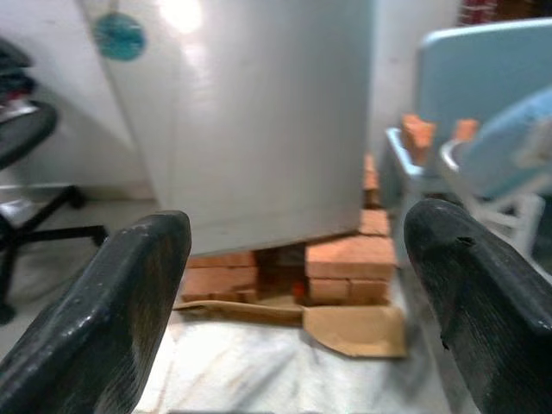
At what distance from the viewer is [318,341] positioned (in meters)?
0.856

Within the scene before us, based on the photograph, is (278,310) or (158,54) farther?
(278,310)

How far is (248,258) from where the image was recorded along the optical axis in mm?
942

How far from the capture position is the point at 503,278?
62 millimetres

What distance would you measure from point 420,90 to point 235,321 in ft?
2.321

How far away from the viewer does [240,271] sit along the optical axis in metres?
0.955

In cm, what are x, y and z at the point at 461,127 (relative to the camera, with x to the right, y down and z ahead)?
(42.2, -18.2, 80.2)

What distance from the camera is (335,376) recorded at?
2.619 ft

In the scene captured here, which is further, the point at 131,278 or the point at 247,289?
the point at 247,289

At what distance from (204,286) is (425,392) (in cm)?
57.9

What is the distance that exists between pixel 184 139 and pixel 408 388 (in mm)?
714

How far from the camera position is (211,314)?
0.930 meters

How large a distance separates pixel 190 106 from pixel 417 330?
0.741 meters

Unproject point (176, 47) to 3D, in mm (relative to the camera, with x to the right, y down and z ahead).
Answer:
(-161, -253, 555)

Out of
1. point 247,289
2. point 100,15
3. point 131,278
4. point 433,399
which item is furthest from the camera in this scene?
point 247,289

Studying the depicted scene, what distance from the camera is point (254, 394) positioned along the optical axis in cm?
77.6

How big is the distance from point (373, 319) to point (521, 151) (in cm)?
52.7

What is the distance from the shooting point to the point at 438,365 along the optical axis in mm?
809

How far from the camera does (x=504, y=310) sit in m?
0.061

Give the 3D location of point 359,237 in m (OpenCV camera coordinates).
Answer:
(0.201, 0.078, 0.870)

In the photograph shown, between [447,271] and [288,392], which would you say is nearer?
[447,271]

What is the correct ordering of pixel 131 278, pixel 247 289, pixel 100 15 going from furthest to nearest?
pixel 247 289, pixel 100 15, pixel 131 278

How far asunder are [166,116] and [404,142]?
0.627 m
